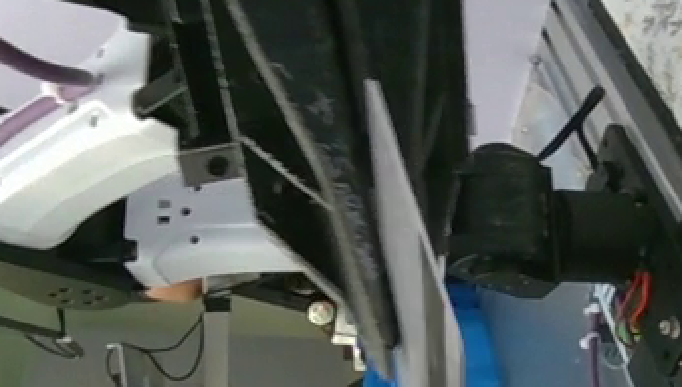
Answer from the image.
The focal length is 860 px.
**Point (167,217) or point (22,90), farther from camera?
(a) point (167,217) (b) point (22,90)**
b

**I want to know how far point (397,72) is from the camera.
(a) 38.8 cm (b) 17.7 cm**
b

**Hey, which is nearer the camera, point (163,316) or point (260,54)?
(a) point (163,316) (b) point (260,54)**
b

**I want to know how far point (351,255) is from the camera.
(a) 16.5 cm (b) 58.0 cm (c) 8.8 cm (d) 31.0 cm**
a

